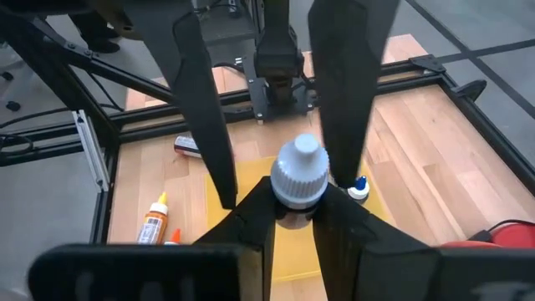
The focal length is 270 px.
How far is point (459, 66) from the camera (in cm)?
190.0
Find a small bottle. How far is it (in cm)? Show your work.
Position in the image: (155, 224)
Endpoints: (146, 216), (166, 223)
Apparent span = sqrt((166 - 146)^2 + (223 - 216)^2) = 21 px
True span ≈ 3.4 cm
Depth = focal length * true span / apparent span = 270 * 3.4 / 21 = 43.7 cm
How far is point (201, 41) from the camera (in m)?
0.076
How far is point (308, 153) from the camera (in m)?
0.074
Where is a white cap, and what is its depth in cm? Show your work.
Position in the image: (299, 167)
Endpoints: (271, 171), (327, 171)
Apparent span = 327 - 271 = 56 px
True span ≈ 1.7 cm
Depth = focal length * true span / apparent span = 270 * 1.7 / 56 = 8.2 cm
